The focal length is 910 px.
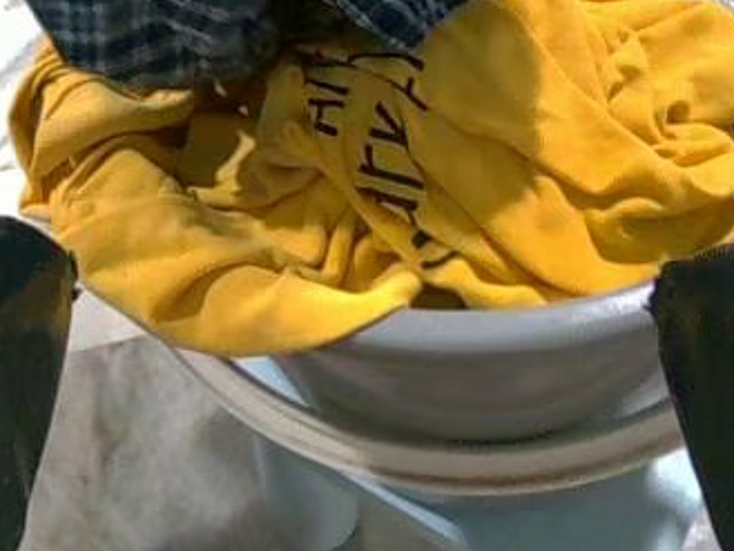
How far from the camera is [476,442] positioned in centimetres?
35.9

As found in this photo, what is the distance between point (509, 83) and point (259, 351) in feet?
0.392

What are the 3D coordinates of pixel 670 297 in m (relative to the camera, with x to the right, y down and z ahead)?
(0.033, 0.002, 0.104)

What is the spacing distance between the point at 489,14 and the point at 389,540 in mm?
613

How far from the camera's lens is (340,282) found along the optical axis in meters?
0.306

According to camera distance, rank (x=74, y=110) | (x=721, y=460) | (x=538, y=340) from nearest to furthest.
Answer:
(x=721, y=460) < (x=538, y=340) < (x=74, y=110)

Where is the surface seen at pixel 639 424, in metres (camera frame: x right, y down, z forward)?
(0.104, 0.058, 0.362)

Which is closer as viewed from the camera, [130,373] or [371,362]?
[371,362]

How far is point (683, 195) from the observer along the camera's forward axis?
0.294m

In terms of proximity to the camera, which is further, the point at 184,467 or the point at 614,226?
the point at 184,467

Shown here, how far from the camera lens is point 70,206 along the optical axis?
1.094 feet

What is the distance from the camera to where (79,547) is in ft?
2.822

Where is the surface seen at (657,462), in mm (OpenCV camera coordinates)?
(170, 111, 555)

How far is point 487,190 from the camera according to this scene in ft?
0.985

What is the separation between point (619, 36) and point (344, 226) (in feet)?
0.398

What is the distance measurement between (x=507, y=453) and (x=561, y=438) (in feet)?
0.071

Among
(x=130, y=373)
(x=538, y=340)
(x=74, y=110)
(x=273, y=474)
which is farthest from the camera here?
(x=130, y=373)

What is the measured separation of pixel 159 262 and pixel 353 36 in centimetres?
10.1

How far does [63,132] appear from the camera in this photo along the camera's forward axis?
339mm

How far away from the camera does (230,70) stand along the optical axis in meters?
0.315

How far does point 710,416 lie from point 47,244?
70 millimetres

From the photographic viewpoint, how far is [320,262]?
30.8cm
